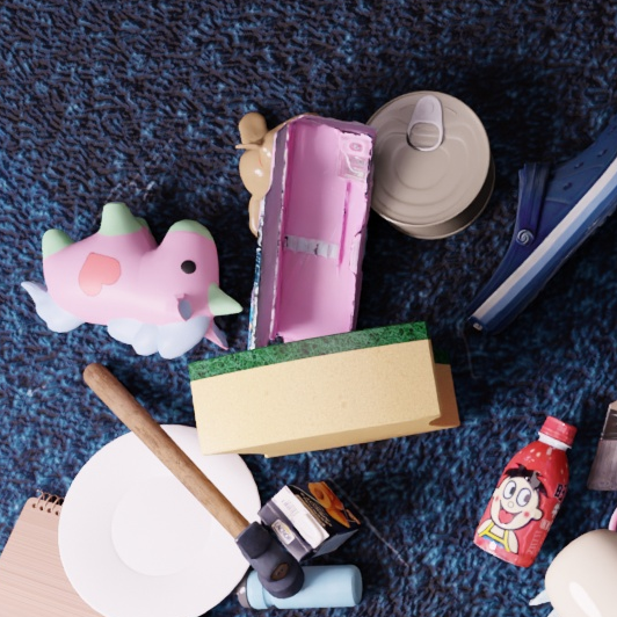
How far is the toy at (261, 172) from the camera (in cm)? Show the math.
Endpoints: (295, 118), (258, 238)
Actual size ≈ 12.4 cm
Apparent size = √((295 − 258)² + (238 − 118)²) = 126 px
Focal length ≈ 1060 px
Distance = focal length × actual size ÷ apparent size = 1060 × 12.4 ÷ 126 = 104.3 cm
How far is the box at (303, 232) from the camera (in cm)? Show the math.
Endpoints: (320, 115), (301, 340)
Actual size ≈ 20.6 cm
Apparent size = √((320 − 301)² + (340 − 115)²) = 226 px
Distance = focal length × actual size ÷ apparent size = 1060 × 20.6 ÷ 226 = 96.6 cm
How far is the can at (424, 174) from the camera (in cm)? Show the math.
Endpoints: (431, 91), (431, 239)
Actual size ≈ 14.2 cm
Apparent size = 239 − 91 = 148 px
Distance = focal length × actual size ÷ apparent size = 1060 × 14.2 ÷ 148 = 101.7 cm
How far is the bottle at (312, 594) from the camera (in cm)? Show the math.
Endpoints: (236, 590), (362, 586)
Actual size ≈ 12.4 cm
Apparent size = √((362 − 236)² + (590 − 586)²) = 126 px
Distance = focal length × actual size ÷ apparent size = 1060 × 12.4 ÷ 126 = 104.3 cm
